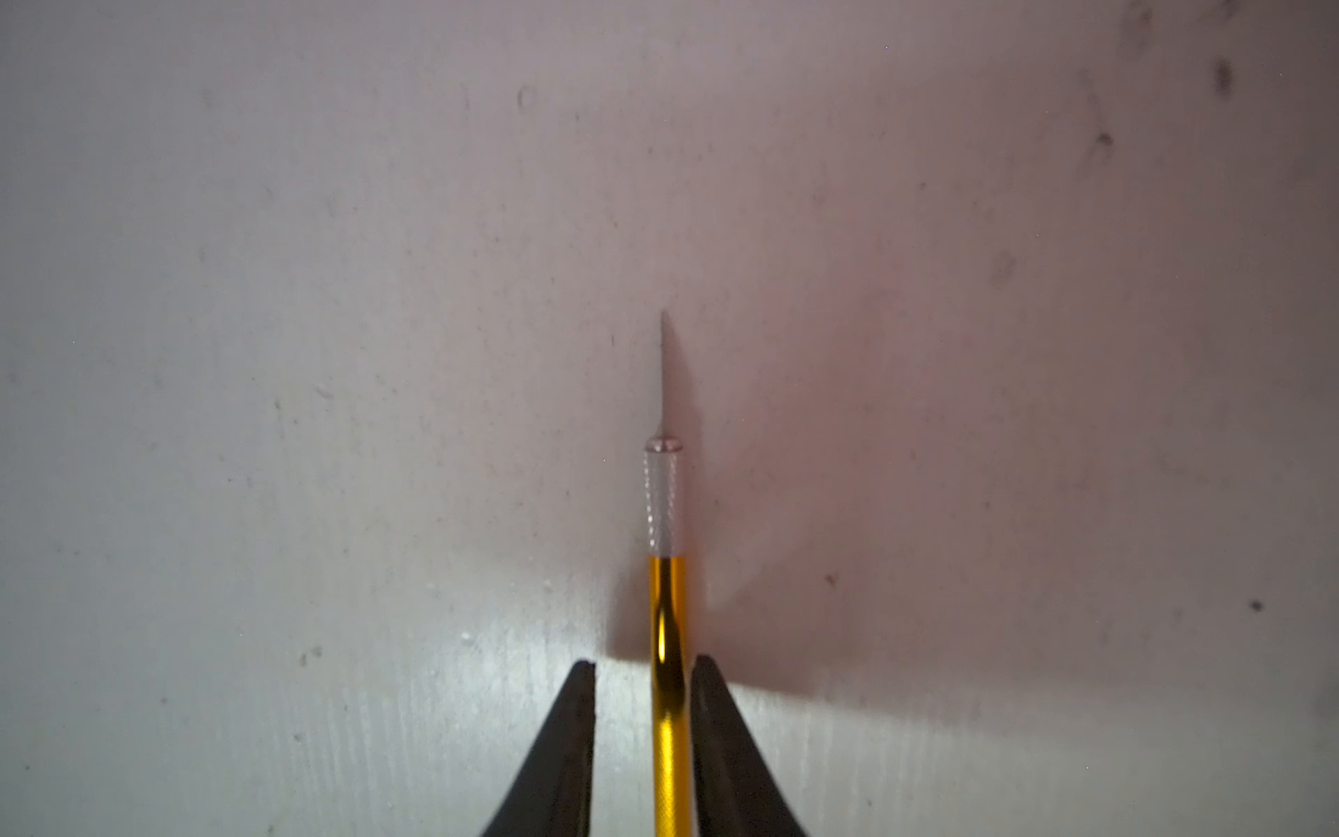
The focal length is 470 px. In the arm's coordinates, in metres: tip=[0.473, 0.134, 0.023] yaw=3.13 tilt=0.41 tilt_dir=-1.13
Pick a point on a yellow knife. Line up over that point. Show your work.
Yellow knife: at (668, 602)
Going straight down, the gripper lands at: (654, 668)
Offset right in the picture ≈ 0.003 m
Offset up in the picture ≈ 0.014 m
Picture right, in the arm's axes = (cos(yaw), sin(yaw)) = (cos(3.13), sin(3.13)) = (-1.000, 0.012)
Picture up, in the arm's axes = (-sin(yaw), cos(yaw)) = (-0.012, -1.000)
Move = offset right × picture right + offset up × picture up = 0.003 × (-1.000, 0.012) + 0.014 × (-0.012, -1.000) = (-0.003, -0.014) m
Goal = tip + move = (0.473, 0.134) + (-0.003, -0.014) = (0.470, 0.120) m
Length of the move = √((-0.003)² + (-0.014)²) = 0.014 m
Lined up before the move (within 0.02 m)? 0.014 < 0.02, so yes
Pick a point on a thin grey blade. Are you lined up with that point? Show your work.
Thin grey blade: at (663, 370)
Going straight down, the gripper lands at: (654, 668)
Offset right in the picture ≈ 0.001 m
Offset up in the picture ≈ 0.059 m
Picture right, in the arm's axes = (cos(yaw), sin(yaw)) = (cos(3.13), sin(3.13)) = (-1.000, 0.012)
Picture up, in the arm's axes = (-sin(yaw), cos(yaw)) = (-0.012, -1.000)
Move = offset right × picture right + offset up × picture up = 0.001 × (-1.000, 0.012) + 0.059 × (-0.012, -1.000) = (-0.002, -0.059) m
Goal = tip + move = (0.473, 0.134) + (-0.002, -0.059) = (0.471, 0.075) m
Length of the move = √((-0.002)² + (-0.059)²) = 0.059 m
Lined up (within 0.02 m)? 0.059 ≥ 0.02, so no
